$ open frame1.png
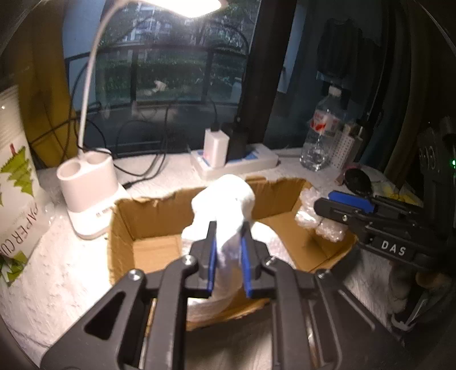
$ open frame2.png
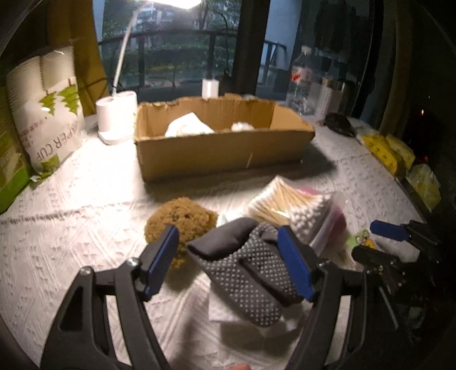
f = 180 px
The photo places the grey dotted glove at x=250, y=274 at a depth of 10.4 cm.
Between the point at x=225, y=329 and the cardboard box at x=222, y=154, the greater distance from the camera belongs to the cardboard box at x=222, y=154.
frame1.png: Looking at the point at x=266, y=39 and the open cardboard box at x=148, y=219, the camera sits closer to the open cardboard box at x=148, y=219.
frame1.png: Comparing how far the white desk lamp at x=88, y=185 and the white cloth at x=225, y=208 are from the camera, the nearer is the white cloth.
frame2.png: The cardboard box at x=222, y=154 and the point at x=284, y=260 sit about 14.8 cm from each other.
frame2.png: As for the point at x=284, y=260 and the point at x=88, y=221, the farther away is the point at x=88, y=221.
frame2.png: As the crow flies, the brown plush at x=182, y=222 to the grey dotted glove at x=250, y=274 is 7.0 cm.
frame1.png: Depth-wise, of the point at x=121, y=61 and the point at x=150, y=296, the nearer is the point at x=150, y=296.
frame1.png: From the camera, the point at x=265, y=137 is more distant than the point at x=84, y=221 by 36.8 cm.
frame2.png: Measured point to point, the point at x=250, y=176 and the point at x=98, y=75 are 43.6 cm apart.
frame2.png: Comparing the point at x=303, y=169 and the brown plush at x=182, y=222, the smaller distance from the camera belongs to the brown plush at x=182, y=222.
